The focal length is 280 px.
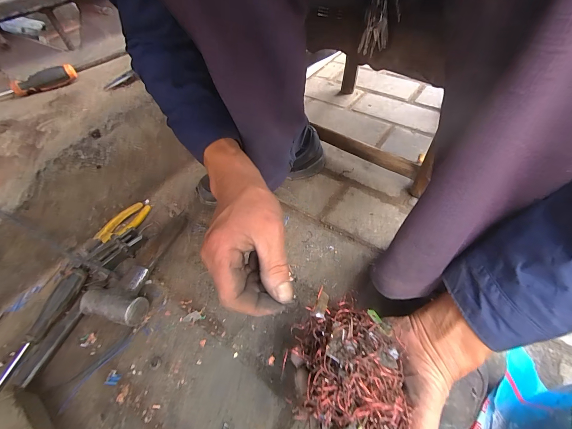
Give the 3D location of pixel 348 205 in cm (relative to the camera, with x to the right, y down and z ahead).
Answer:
(12.2, -1.7, 53.7)

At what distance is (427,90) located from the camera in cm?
78.4

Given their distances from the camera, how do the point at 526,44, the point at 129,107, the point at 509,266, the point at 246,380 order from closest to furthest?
1. the point at 526,44
2. the point at 509,266
3. the point at 246,380
4. the point at 129,107

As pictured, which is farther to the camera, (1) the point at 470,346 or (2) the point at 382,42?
(2) the point at 382,42

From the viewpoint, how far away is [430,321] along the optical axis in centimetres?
26.0

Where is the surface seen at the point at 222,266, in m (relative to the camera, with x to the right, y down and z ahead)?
(-0.051, 0.042, 0.223)

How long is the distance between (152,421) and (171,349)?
81 millimetres

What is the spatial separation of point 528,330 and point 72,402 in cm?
50.0

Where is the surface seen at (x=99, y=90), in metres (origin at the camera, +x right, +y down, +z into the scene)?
(-0.353, -0.234, 0.523)

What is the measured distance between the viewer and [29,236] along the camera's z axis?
441 millimetres

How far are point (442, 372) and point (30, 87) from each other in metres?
0.762

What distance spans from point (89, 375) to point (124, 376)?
4.7 cm

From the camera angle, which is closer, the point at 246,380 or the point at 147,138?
the point at 246,380

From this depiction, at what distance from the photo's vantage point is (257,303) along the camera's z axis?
0.759 ft

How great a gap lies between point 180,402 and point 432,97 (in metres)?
0.885

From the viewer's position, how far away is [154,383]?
36.2 centimetres

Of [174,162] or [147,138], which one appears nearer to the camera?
[147,138]

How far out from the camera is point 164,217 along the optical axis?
0.546 m

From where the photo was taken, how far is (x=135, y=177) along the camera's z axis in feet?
1.791

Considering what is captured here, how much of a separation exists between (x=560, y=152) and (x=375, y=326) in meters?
0.183

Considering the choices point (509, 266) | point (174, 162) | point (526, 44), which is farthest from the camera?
point (174, 162)

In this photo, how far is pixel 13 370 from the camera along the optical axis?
14.86 inches

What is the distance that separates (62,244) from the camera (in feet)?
1.602
